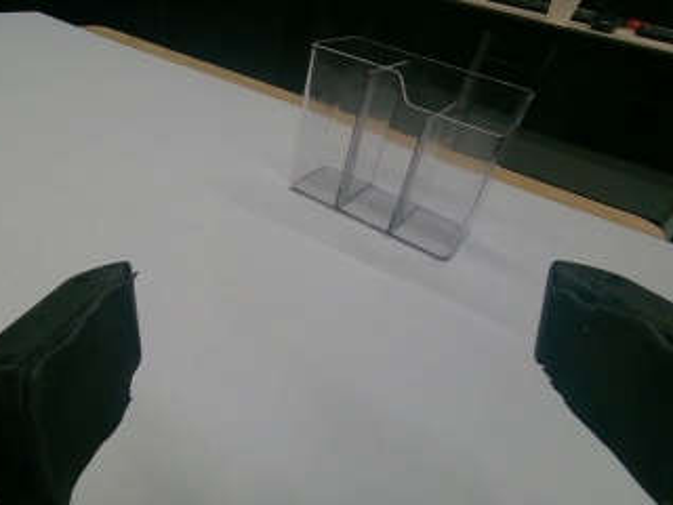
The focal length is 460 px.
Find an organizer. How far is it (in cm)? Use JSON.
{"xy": [409, 120], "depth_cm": 26.4}
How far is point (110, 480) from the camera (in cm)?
15.0
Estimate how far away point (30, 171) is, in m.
0.29
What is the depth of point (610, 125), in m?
1.52
